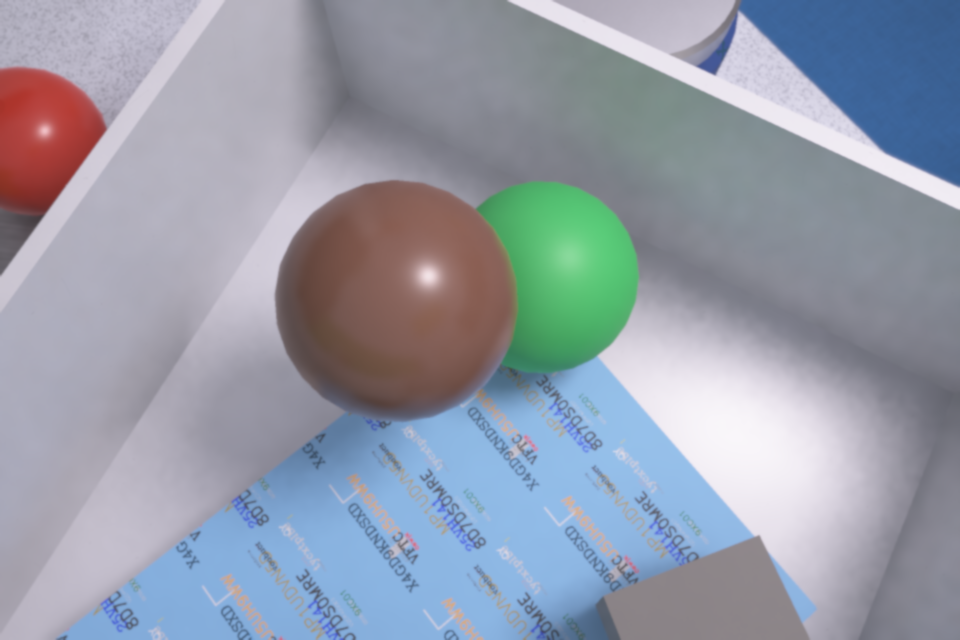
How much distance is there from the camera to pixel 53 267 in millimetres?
240

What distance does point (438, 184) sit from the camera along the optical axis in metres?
0.366

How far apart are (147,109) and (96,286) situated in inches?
2.35

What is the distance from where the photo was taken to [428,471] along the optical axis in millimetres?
307

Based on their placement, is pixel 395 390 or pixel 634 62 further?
pixel 634 62

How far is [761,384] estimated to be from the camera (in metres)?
0.342

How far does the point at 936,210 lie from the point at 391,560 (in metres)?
0.210

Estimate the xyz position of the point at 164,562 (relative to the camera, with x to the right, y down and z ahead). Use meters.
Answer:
(-0.113, 0.087, 0.298)

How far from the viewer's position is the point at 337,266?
210 mm

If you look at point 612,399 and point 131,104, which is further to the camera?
point 612,399

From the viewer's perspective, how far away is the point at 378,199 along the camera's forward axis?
8.63 inches

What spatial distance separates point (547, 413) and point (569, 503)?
34 millimetres

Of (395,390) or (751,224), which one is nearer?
(395,390)

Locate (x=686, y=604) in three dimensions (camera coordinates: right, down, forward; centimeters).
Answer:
(6.1, 8.4, 24.5)

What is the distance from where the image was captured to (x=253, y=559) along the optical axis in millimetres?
298

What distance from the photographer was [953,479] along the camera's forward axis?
307 millimetres

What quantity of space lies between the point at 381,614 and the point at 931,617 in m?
0.185

